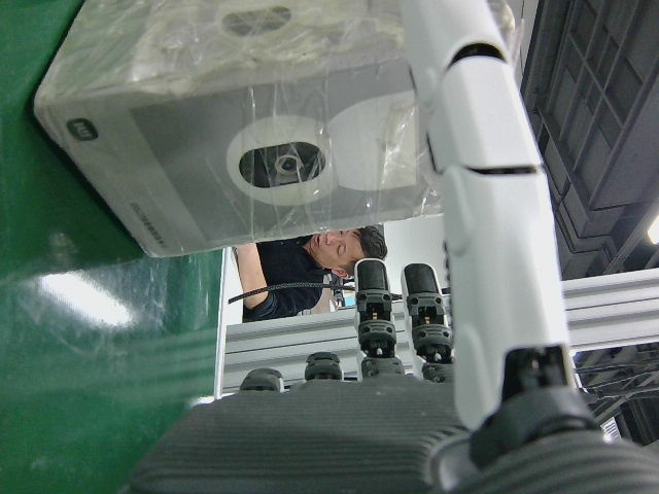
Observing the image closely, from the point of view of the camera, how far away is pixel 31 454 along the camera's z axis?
140 millimetres

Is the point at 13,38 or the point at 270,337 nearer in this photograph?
the point at 13,38

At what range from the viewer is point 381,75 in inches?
5.77

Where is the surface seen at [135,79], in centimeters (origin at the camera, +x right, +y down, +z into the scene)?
(-6.2, -5.4, 15.1)

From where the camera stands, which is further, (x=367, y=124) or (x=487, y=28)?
(x=367, y=124)

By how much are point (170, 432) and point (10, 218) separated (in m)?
0.096

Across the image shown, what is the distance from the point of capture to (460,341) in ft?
0.236

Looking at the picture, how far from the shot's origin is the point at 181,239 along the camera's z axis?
21.4cm

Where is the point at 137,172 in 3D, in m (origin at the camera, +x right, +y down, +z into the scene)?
(-0.073, -0.029, 0.179)

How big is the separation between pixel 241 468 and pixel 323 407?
2.1 centimetres

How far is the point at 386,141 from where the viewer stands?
0.168 m

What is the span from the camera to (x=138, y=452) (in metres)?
0.209

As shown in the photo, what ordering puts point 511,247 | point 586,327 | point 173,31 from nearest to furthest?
point 511,247 < point 173,31 < point 586,327

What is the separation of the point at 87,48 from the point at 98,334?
10.4 centimetres

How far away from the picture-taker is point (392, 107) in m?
0.156

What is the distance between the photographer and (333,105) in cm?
15.7

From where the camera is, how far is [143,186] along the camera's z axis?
18.6 centimetres

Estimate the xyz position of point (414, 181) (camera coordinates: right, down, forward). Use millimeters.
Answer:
(32, -27, 185)

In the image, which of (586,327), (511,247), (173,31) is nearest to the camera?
(511,247)

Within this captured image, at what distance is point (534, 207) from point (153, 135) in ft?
0.441

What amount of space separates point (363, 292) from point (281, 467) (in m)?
0.143

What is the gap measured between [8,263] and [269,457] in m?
0.107
